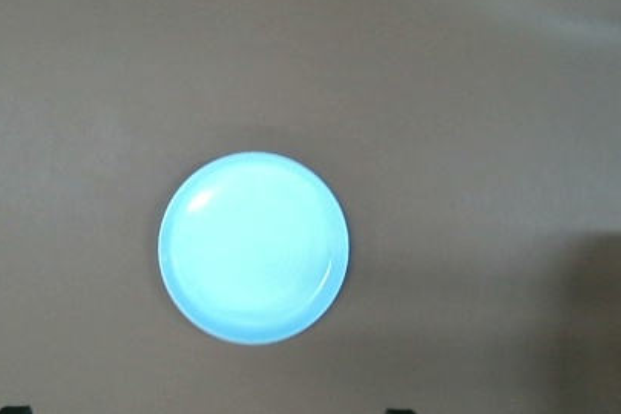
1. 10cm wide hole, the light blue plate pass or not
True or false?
False.
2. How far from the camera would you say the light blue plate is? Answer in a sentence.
The distance from the camera to the light blue plate is 59.2cm.
